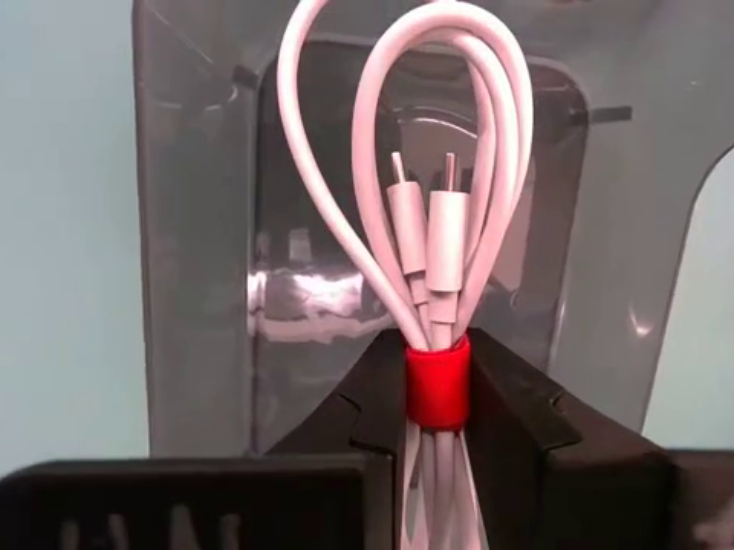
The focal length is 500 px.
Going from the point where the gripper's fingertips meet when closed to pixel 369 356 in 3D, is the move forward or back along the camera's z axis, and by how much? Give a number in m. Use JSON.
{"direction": "back", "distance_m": 0.019}

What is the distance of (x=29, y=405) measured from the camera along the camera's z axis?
0.194m

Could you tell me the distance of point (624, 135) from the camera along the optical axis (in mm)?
175

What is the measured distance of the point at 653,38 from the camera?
0.548 feet

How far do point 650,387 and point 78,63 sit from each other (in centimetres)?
24.4

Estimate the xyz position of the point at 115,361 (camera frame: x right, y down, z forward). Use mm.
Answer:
(-94, 32, 191)

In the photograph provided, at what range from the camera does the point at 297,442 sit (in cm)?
6.2

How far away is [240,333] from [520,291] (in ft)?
0.351

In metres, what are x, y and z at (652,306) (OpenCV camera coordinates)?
(0.114, 0.013, 0.192)

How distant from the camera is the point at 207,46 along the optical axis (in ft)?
0.541

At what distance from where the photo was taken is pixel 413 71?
165 millimetres

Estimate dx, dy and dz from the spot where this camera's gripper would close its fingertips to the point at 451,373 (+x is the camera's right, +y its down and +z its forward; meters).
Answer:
(-0.002, -0.001, -0.020)

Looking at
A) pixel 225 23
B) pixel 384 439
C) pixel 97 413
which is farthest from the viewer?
pixel 97 413

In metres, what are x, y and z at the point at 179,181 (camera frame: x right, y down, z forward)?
(-0.064, -0.032, 0.175)

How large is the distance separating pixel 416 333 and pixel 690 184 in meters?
0.150

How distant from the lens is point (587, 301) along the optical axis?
0.190 meters

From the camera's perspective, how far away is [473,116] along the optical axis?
6.61 inches

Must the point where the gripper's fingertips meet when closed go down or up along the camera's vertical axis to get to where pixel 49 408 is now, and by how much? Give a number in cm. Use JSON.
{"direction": "down", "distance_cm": 3.2}

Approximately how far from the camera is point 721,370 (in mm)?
200

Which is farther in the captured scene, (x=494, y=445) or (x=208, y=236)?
(x=208, y=236)

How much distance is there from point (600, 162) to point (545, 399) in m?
0.135

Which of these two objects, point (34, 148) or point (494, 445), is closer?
point (494, 445)

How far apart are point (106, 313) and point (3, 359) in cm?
4.2

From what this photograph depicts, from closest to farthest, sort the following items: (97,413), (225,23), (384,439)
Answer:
(384,439) < (225,23) < (97,413)

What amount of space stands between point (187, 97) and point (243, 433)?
0.126 m

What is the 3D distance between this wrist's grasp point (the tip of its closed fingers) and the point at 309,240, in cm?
8.7
